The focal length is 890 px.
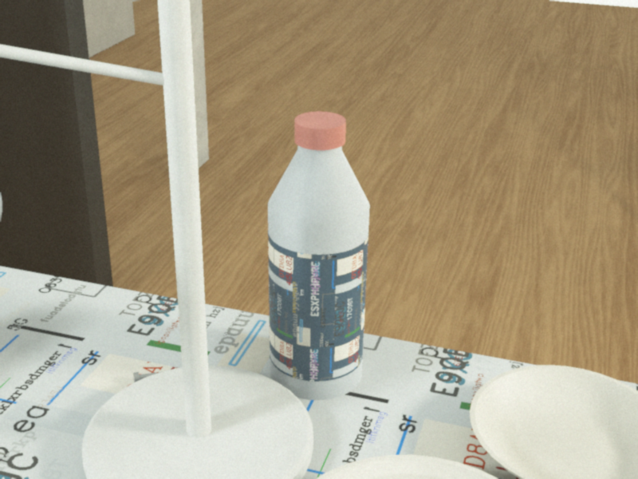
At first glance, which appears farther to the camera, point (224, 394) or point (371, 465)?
point (224, 394)

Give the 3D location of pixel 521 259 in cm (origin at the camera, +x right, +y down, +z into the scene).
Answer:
(45.8, 4.6, 201.1)

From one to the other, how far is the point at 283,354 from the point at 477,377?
135 mm

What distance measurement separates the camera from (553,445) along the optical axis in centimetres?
53.3

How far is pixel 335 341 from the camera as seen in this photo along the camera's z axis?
0.56 meters

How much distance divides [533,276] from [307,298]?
1.48 meters

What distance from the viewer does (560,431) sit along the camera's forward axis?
0.55 metres

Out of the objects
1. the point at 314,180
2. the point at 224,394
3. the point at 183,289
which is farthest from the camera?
the point at 224,394

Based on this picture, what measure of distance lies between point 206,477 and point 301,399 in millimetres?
103

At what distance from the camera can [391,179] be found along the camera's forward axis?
2404mm

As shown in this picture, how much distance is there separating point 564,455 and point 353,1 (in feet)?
13.10

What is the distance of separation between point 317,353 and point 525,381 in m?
0.14

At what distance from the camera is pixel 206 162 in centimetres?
248.7

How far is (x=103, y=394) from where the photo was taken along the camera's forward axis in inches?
22.68

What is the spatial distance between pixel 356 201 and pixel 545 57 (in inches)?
124.50

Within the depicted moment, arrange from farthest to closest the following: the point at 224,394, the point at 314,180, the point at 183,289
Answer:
the point at 224,394 → the point at 314,180 → the point at 183,289

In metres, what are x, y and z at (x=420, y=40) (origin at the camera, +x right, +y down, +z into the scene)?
(0.422, -0.825, 3.683)

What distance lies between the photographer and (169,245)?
80.53 inches

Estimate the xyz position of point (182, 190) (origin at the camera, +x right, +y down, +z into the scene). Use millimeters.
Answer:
(-69, -25, 446)

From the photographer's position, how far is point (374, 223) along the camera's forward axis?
7.091 ft

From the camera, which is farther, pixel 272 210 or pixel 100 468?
pixel 272 210

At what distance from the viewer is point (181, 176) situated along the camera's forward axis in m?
0.44
